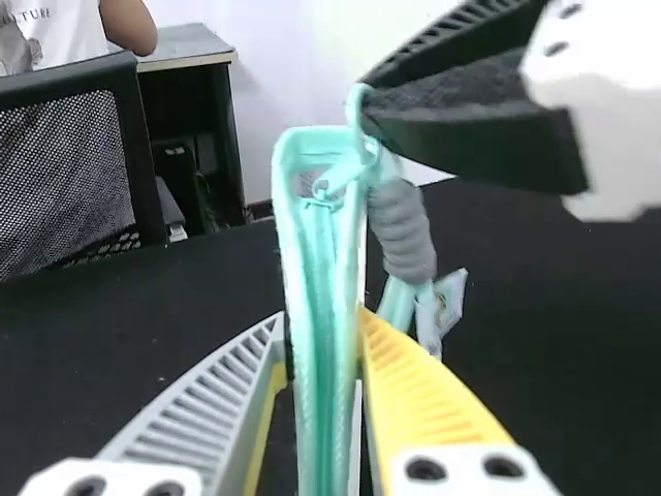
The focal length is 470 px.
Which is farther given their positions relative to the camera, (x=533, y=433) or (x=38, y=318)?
(x=38, y=318)

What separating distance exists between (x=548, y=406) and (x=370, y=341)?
295mm

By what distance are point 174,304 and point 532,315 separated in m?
0.333

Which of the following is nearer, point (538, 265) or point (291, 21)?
point (538, 265)

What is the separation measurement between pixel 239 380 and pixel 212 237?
469mm

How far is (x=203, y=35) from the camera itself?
150.4 centimetres

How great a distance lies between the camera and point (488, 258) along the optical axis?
19.73 inches

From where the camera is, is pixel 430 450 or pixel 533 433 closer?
pixel 430 450

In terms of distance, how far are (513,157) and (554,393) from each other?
30.8 cm

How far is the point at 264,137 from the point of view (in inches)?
69.03

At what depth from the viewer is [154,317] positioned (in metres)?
0.435

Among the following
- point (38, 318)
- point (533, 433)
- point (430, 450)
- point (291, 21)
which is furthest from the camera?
point (291, 21)

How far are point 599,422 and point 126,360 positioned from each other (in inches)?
14.27

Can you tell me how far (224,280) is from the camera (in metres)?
0.483

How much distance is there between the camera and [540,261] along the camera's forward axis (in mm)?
496

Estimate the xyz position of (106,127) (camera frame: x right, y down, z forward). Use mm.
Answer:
(-283, -152, 628)

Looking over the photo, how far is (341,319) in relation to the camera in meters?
0.119

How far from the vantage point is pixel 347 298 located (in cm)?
12.3

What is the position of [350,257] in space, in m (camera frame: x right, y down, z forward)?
(0.009, 0.004, 0.130)

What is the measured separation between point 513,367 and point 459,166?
1.004ft

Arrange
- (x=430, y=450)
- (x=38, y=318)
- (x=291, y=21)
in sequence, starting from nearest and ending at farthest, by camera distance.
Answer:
(x=430, y=450) < (x=38, y=318) < (x=291, y=21)

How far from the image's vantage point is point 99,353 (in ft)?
1.303

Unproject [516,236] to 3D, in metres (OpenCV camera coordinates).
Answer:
(0.226, -0.006, 0.538)
